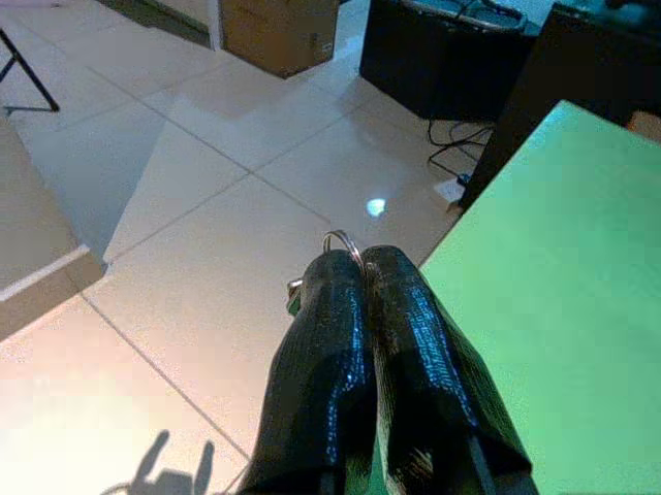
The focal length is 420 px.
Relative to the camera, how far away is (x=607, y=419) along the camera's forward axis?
9.09 inches

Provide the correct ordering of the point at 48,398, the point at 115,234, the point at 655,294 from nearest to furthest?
the point at 655,294, the point at 48,398, the point at 115,234

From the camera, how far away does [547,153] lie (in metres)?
0.40

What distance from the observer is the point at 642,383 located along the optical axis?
9.77 inches

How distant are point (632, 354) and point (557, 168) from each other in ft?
0.60

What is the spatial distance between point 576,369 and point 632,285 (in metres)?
0.10

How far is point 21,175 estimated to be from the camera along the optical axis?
0.69 metres

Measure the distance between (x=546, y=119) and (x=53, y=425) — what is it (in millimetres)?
872

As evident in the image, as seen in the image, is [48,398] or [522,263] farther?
[48,398]

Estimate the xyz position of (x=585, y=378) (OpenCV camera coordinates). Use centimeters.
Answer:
(15.1, 7.8, 24.5)

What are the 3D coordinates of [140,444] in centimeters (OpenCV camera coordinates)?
(-31.9, 33.9, 71.3)

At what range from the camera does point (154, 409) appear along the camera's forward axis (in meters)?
0.75

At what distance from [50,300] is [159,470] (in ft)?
1.33

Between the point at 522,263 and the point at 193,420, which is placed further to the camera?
the point at 193,420

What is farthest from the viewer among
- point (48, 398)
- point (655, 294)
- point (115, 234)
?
point (115, 234)

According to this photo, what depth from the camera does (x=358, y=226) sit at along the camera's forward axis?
3.478ft

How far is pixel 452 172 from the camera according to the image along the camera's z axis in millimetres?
1228

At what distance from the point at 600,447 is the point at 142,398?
74.1cm

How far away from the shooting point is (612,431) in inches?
8.92

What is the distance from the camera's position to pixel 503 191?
34.8 centimetres

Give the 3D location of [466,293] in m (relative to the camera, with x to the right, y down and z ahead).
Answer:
(0.090, 0.031, 0.275)

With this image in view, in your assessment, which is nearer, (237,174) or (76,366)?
(76,366)

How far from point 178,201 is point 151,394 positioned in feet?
1.58
